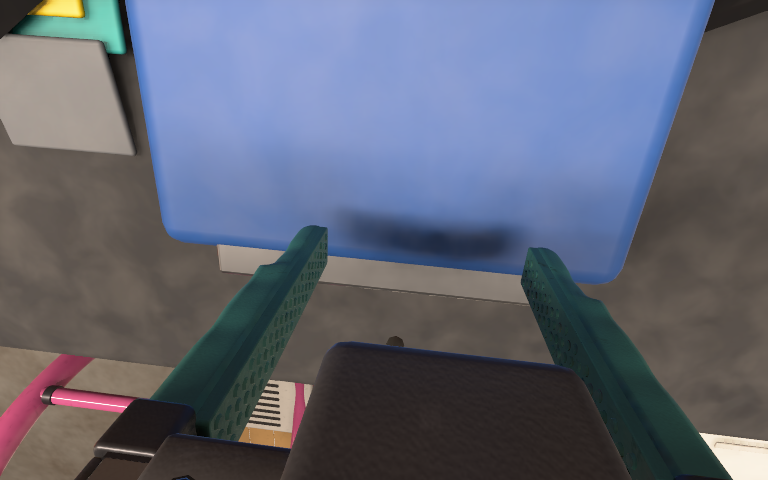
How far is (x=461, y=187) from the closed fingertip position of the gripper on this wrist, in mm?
39

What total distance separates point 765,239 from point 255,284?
0.356m

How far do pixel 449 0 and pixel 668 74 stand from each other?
0.298 feet

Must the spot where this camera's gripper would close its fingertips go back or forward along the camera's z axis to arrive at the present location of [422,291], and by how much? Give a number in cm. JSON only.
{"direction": "forward", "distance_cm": 4.6}

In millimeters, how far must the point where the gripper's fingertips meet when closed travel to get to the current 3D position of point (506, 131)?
64

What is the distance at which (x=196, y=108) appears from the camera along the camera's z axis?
0.598 ft

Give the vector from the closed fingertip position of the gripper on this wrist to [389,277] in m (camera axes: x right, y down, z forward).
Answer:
(-0.014, 0.013, 0.044)

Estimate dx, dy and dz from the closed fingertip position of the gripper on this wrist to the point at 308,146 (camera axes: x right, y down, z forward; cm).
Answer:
(-5.1, -4.9, 1.7)

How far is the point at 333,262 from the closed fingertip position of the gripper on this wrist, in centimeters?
6.2

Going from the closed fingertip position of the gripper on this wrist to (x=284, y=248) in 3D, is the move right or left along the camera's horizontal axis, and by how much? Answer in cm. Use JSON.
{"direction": "left", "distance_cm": 6.8}

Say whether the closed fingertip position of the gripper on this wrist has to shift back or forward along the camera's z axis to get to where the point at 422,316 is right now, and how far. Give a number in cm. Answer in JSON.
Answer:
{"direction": "forward", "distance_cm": 17.7}

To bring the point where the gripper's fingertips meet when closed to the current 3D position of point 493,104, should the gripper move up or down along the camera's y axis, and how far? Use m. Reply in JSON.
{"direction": "up", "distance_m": 0.063}

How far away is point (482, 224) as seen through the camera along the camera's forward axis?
19.1 cm

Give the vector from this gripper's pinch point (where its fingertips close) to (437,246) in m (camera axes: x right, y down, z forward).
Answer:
(0.009, -0.003, 0.030)

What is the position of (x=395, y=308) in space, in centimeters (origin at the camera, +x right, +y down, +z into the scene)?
(1.0, 5.8, 34.4)

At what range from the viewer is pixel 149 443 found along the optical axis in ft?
0.222

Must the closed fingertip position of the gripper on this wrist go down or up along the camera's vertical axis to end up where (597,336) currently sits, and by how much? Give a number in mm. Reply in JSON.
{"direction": "down", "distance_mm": 19}

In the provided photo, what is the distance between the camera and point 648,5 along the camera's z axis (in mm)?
151

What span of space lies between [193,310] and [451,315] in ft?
0.758

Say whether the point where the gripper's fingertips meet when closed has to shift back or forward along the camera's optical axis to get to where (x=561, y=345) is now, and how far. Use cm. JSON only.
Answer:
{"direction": "back", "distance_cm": 5.0}
